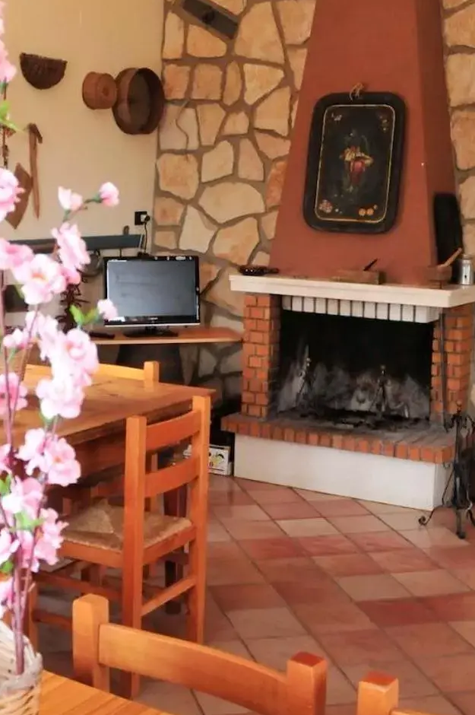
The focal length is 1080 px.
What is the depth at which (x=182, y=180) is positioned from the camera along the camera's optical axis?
18.6 feet

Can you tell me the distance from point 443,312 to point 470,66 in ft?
3.73

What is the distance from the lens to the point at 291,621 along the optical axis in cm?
351

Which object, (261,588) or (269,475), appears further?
(269,475)

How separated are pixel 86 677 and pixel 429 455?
339 centimetres

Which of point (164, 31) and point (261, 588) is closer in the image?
point (261, 588)

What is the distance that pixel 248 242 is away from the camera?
556cm

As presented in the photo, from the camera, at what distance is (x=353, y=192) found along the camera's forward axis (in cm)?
499

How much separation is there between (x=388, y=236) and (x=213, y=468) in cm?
137

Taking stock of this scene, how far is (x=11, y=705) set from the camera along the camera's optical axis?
34.7 inches

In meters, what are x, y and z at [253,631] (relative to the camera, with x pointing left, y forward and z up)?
(-0.05, 3.40, -0.84)

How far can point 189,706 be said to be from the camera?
290 centimetres

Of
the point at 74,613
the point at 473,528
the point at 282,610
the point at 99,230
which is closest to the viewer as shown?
the point at 74,613

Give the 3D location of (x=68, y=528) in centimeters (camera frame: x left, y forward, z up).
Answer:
(48, 305, -48)

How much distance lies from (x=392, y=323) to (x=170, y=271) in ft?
3.54

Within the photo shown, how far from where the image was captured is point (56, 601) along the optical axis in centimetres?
351

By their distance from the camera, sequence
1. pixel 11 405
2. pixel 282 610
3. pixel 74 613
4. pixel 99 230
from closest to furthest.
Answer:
pixel 11 405 → pixel 74 613 → pixel 282 610 → pixel 99 230

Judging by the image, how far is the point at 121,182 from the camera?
5468mm

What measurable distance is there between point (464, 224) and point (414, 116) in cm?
59

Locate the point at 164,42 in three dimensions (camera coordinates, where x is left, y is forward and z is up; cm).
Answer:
(39, 563, 168)

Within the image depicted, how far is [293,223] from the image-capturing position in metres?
5.16

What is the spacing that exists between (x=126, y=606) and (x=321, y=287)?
2.32m
